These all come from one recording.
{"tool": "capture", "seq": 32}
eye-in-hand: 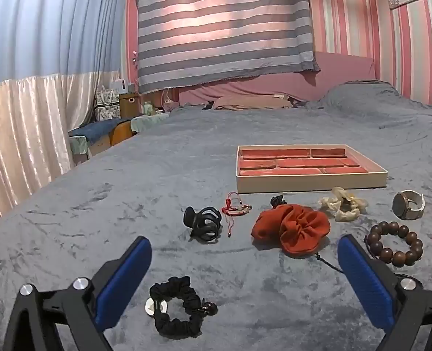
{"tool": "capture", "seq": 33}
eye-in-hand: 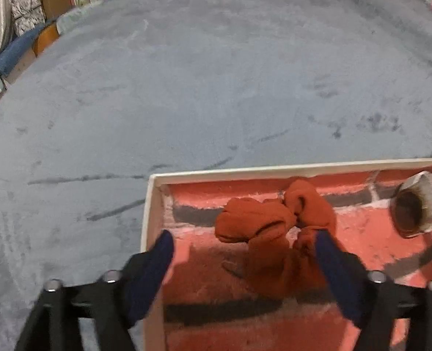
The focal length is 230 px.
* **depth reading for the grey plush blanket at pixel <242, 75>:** 30 cm
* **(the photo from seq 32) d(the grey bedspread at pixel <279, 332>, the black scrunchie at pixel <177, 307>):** 11 cm
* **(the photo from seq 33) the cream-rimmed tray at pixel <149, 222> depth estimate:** 15 cm
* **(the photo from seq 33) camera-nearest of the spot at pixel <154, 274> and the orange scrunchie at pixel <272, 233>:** The spot at pixel <154, 274>
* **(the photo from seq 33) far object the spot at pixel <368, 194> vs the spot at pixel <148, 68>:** The spot at pixel <148, 68>
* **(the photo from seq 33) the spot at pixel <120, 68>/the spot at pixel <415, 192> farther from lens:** The spot at pixel <120, 68>
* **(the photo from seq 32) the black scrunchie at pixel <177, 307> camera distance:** 21 cm
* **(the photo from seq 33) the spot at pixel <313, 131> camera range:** 24 cm
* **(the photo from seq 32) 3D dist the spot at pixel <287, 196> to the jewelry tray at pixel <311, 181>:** 6 cm
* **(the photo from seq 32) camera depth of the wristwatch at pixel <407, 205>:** 28 cm
